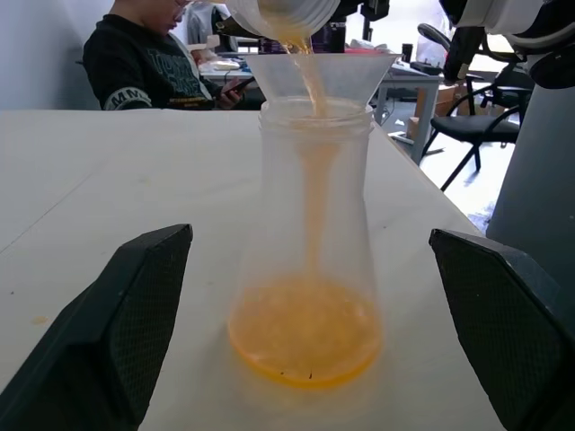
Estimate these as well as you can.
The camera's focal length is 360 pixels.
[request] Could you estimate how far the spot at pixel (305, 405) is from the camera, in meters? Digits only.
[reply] 0.163
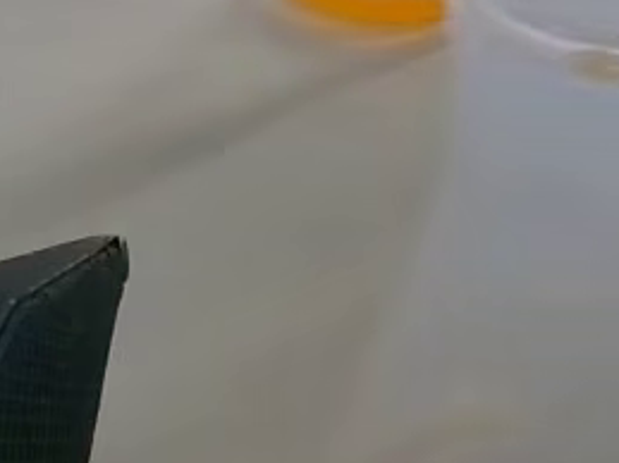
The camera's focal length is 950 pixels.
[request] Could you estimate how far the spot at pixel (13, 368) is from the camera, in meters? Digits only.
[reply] 0.072
